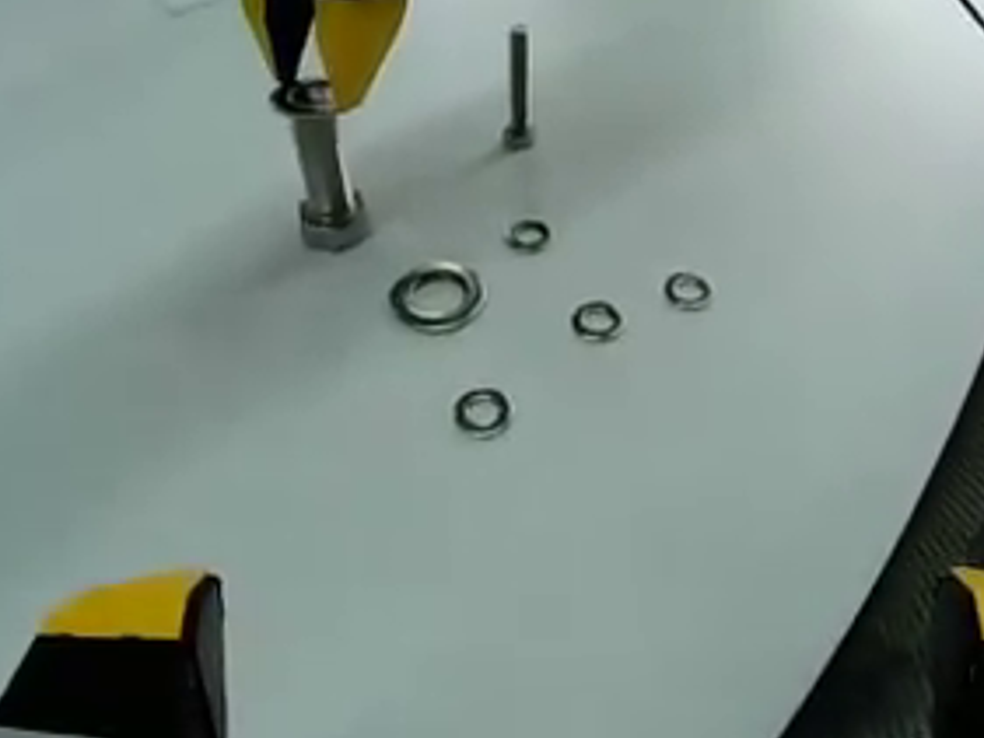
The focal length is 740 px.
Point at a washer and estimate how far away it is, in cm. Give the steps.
Location: (435, 274)
Opposite edges: (390, 299), (481, 299)
Size in pixels = 481 - 390 = 91 px
True size: about 3.5 cm
Distance from the camera = focal length * true size / size in pixels = 740 * 3.5 / 91 = 28.5 cm
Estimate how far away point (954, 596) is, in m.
0.097
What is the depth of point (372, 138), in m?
0.366
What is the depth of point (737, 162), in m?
0.362
